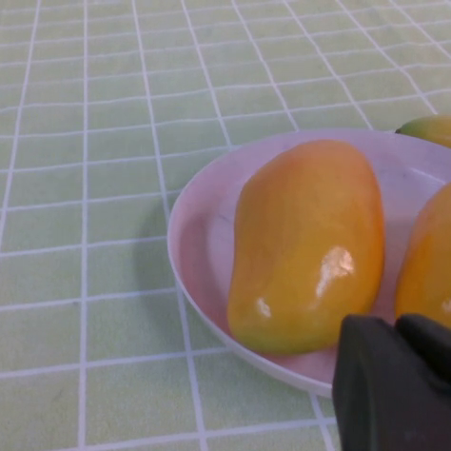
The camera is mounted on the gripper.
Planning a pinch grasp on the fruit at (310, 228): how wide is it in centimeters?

6.3cm.

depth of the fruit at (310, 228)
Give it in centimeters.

23.4cm.

